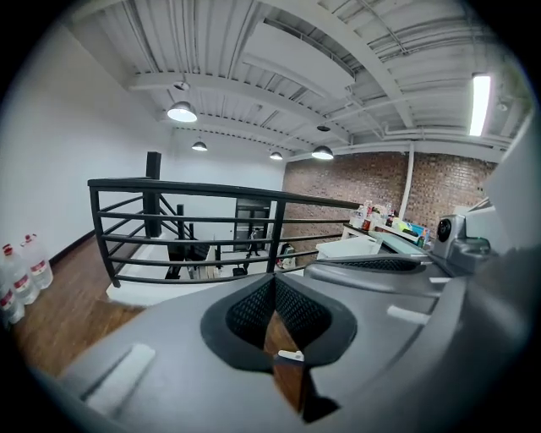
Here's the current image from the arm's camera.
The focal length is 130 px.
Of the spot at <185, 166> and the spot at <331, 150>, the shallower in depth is the spot at <331, 150>.
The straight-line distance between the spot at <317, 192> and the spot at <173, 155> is 5.95 m.
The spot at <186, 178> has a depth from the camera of 4.69 m.
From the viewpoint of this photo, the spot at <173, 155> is 4.24 m away.
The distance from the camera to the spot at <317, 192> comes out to 4.55 m.
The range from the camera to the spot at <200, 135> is 4.47 m.
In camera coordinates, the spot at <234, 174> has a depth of 5.48 m.
